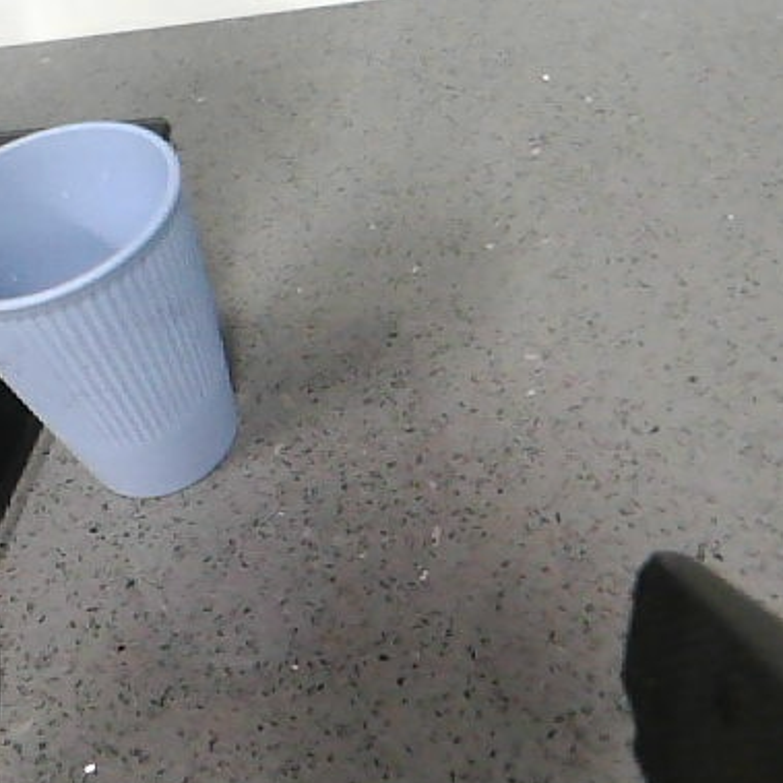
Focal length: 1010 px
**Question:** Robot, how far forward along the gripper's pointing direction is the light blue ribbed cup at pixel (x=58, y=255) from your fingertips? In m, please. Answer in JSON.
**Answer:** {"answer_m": 0.231}

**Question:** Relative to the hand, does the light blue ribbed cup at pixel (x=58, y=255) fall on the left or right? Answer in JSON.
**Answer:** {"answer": "left"}

